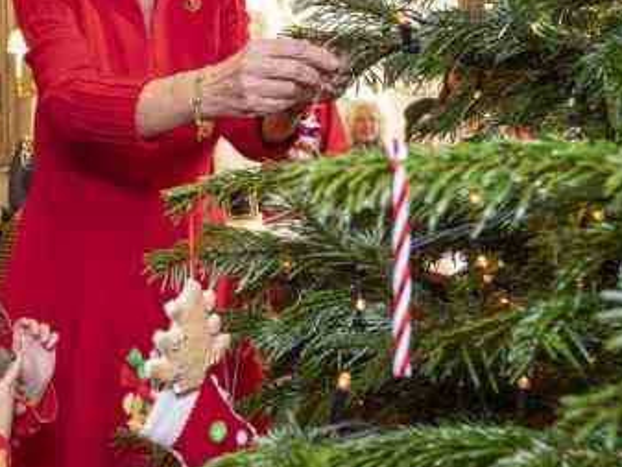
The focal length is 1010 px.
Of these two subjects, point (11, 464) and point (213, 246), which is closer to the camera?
point (213, 246)

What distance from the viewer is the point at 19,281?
1577 mm

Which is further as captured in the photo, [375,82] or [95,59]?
[95,59]

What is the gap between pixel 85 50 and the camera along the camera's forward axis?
1479mm

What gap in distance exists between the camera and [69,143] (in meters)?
1.51

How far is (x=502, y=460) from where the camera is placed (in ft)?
1.81

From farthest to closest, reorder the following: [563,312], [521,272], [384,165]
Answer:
[521,272]
[563,312]
[384,165]

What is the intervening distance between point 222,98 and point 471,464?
24.7 inches

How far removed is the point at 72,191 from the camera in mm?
1533

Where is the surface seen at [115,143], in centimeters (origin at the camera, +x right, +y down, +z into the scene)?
(-26, -12, 133)

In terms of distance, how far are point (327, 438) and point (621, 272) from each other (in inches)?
9.4

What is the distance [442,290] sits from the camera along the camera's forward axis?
915 mm

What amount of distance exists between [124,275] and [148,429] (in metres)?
0.48

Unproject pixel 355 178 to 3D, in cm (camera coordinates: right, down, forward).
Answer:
(2, -3, 53)

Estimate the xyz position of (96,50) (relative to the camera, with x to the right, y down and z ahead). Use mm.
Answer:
(-334, -284, 1545)

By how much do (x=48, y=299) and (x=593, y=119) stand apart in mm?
962

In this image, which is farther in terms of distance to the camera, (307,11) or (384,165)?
(307,11)

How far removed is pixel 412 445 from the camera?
24.0 inches

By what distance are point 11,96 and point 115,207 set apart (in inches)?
214

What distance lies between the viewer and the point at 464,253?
3.03ft

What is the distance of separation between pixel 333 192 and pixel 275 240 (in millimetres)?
370

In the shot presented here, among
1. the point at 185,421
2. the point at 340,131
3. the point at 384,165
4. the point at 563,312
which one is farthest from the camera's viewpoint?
the point at 340,131

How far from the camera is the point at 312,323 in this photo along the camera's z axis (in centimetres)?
87
